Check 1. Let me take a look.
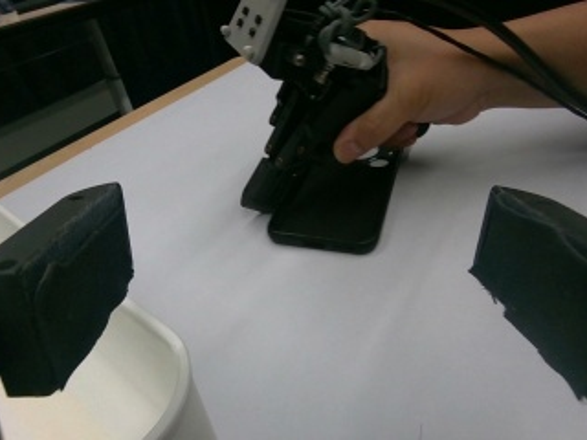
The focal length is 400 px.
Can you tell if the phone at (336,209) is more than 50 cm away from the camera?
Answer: no
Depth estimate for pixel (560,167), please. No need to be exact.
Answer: 31 cm
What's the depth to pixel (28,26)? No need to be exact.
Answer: 99 cm
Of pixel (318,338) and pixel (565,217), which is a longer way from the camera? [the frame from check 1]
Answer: pixel (318,338)
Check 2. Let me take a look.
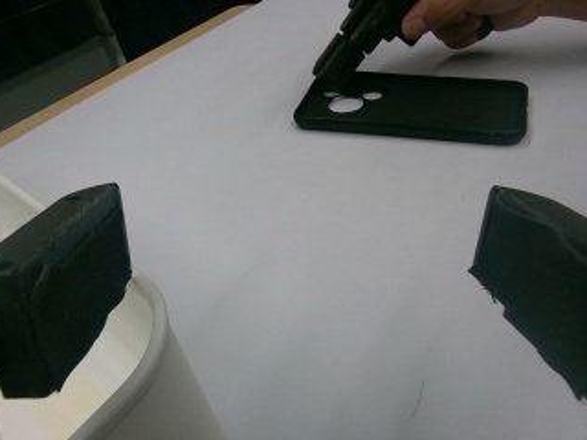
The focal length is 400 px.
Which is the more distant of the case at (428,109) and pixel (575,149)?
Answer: the case at (428,109)
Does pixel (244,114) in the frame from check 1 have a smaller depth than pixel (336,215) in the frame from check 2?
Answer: no
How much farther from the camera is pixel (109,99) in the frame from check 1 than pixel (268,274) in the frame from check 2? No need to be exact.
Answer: 158 cm
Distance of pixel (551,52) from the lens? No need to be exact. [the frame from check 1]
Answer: 26 cm
